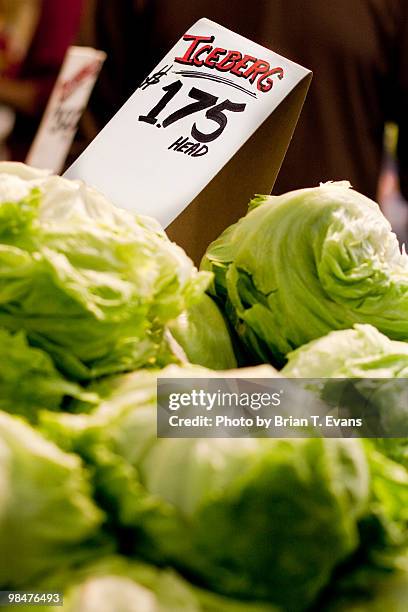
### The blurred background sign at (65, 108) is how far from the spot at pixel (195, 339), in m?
As the crow flies, the spot at pixel (195, 339) to the blurred background sign at (65, 108) is 0.285 meters.

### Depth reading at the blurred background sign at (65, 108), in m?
In this image, the depth of the blurred background sign at (65, 108) is roughly 1.062 meters.

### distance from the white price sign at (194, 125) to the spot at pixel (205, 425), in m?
The actual distance between the white price sign at (194, 125) and the spot at pixel (205, 425) is close to 0.388 meters.

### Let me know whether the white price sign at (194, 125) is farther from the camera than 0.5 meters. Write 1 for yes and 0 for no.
1

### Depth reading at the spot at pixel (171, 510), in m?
The spot at pixel (171, 510) is at a depth of 0.681 meters.

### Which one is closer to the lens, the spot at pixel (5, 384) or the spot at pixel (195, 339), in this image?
In this photo, of the spot at pixel (5, 384) and the spot at pixel (195, 339), the one closer to the camera is the spot at pixel (5, 384).

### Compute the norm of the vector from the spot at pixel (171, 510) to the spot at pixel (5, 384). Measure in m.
The distance separating the spot at pixel (171, 510) and the spot at pixel (5, 384) is roughly 0.152 meters.

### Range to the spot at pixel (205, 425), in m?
The spot at pixel (205, 425) appears at a camera distance of 0.716 meters.

